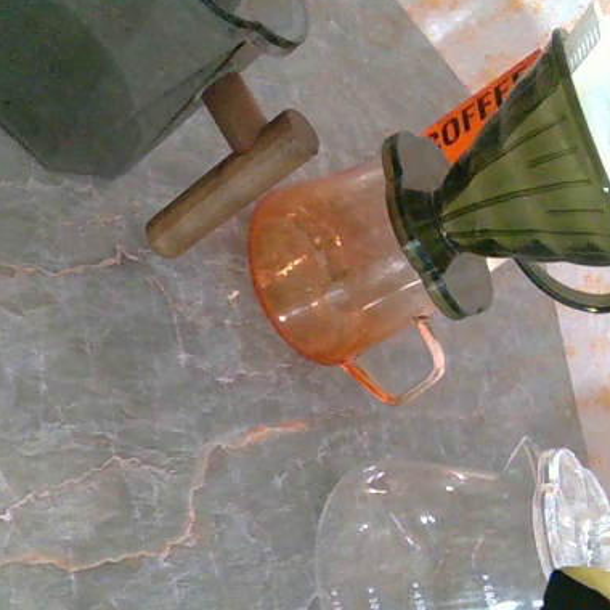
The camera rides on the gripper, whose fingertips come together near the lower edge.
- Sideways, where's the dark pot at (92, 65) compared to the fingertips? (in millimetres) Leave out the unit. Count right as positive.
= -48
- Find the gripper displacement, left-right and up-down in the camera view, that aligns it with the wooden handle at (231, 182). (in millimetres) Leave out the unit. Positive means right and up.
= (1, 32)
- how far forward along the tool axis is the dark pot at (92, 65) relative to the finger tips
(in millimetres) Leave out the unit.
= 173
- Advance the TCP 400mm along its approach direction: would it remain short of the wooden handle at (231, 182)? True or false?
= False.
